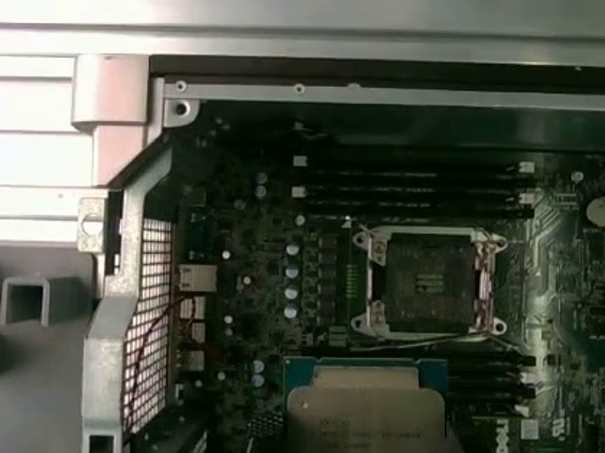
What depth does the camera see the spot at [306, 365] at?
0.157 m
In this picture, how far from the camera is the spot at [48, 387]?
0.406 m
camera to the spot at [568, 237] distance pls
0.377 m
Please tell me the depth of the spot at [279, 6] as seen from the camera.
0.415 m
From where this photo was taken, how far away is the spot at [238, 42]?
0.415 m
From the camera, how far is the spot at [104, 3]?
0.422 m
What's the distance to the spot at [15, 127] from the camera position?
0.421 m
